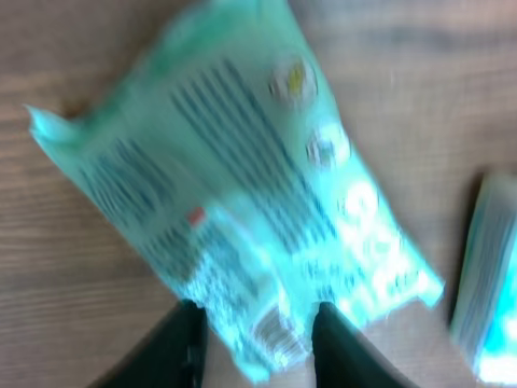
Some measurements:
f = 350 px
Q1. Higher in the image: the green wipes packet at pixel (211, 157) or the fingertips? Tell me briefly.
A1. The green wipes packet at pixel (211, 157) is higher in the image.

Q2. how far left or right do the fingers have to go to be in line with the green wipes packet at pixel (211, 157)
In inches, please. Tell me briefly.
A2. That's 0.4 inches to the left.

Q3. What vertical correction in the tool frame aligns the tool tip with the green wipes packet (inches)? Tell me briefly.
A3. Jog 1.6 inches up.

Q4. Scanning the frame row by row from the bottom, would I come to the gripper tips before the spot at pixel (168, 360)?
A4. No.

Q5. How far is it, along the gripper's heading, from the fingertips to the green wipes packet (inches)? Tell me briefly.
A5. It's 0.6 inches.

